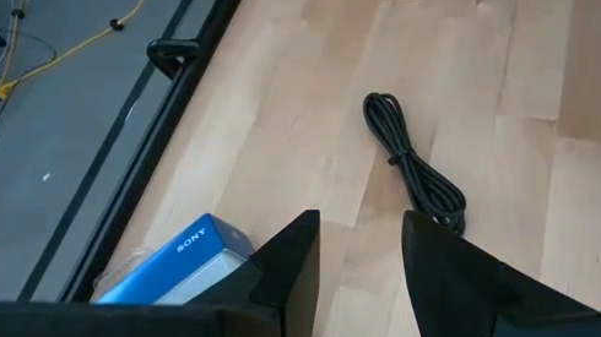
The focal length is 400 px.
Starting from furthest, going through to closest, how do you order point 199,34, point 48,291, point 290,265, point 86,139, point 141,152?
point 86,139
point 48,291
point 199,34
point 141,152
point 290,265

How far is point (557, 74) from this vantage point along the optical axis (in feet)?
1.069

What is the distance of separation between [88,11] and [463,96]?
2741 mm

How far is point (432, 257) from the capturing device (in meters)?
0.079

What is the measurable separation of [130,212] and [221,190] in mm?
105

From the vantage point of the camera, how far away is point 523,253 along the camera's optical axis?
278 millimetres

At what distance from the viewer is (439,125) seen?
34.6cm

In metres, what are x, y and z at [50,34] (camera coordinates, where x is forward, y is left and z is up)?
(2.531, 1.548, 0.832)

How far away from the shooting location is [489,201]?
30.2 centimetres

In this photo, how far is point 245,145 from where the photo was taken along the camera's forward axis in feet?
1.370

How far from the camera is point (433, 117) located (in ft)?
1.157

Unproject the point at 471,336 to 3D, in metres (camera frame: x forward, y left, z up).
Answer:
(0.064, -0.028, -0.028)

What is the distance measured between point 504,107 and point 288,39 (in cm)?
25.2

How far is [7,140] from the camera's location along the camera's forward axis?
7.008ft

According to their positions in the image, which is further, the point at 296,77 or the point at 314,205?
the point at 296,77

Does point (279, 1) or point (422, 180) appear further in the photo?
point (279, 1)

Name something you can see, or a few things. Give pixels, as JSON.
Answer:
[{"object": "black cable", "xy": [413, 169]}]

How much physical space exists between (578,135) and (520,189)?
64 mm
